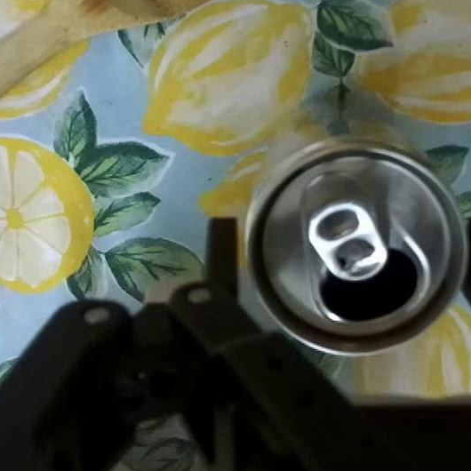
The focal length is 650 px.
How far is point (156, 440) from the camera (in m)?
0.348
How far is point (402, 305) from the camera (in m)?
0.166
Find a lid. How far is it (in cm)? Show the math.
Position in the image: (357, 228)
Edges: (278, 320), (432, 172)
Apparent size = √((432 - 278)² + (320 - 172)²) = 214 px
Physical size ≈ 5.4 cm
Depth = focal length × physical size / apparent size = 650 × 5.4 / 214 = 16.4 cm
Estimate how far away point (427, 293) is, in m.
0.165
